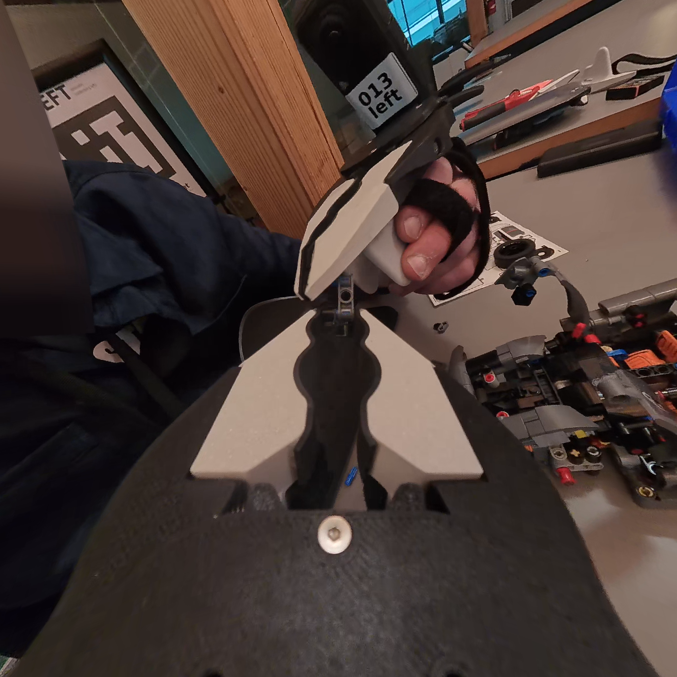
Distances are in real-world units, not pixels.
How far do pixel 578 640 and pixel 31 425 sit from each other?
0.301 meters

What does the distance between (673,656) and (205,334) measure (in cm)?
37.9

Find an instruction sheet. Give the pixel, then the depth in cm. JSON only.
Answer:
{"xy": [545, 241], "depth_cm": 34.2}

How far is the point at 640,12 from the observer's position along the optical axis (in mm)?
782

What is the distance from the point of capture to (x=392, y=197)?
0.137m

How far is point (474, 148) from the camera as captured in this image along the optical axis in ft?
1.942

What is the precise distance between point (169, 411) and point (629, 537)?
33.5 cm

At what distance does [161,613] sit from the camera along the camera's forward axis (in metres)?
0.041

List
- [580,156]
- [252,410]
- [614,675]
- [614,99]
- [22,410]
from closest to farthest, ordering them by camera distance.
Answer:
[614,675], [252,410], [22,410], [580,156], [614,99]

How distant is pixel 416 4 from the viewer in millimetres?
4250

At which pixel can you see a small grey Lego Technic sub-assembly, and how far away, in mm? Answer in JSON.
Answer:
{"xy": [344, 295], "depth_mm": 138}

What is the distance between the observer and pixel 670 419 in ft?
0.341

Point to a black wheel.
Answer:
(512, 253)

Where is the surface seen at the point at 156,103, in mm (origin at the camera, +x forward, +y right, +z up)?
(2836, -1815, 2346)

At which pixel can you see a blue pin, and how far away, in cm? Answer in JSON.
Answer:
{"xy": [350, 476], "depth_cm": 23.9}

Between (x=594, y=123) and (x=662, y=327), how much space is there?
432 millimetres

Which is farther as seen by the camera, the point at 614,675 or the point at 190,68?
the point at 190,68

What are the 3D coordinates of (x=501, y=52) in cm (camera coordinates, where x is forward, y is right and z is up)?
(126.5, 72.6, 127.4)

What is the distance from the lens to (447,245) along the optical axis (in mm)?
170

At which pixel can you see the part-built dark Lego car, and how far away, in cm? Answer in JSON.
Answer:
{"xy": [586, 396], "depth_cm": 16.6}

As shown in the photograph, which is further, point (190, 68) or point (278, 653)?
point (190, 68)

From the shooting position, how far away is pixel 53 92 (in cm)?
49.4
